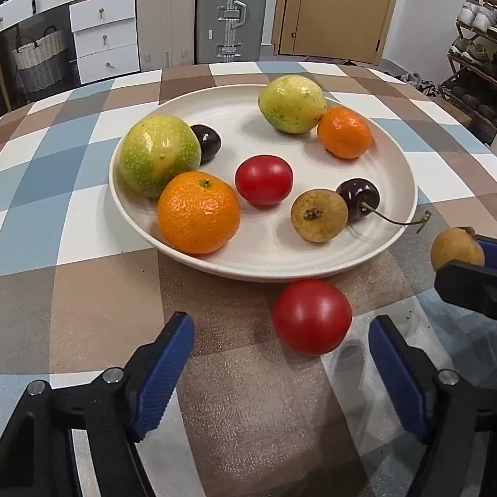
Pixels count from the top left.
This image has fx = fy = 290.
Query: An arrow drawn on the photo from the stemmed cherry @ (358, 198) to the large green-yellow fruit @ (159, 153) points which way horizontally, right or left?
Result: Left.
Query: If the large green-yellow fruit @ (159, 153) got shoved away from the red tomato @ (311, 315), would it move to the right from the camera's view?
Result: No.
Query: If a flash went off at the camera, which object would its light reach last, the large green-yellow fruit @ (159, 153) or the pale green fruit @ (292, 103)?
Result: The pale green fruit.
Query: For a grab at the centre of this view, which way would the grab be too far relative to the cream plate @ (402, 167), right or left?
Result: Left.
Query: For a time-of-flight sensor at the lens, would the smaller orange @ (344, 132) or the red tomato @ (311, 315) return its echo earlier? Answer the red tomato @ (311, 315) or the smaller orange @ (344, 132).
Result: The red tomato.
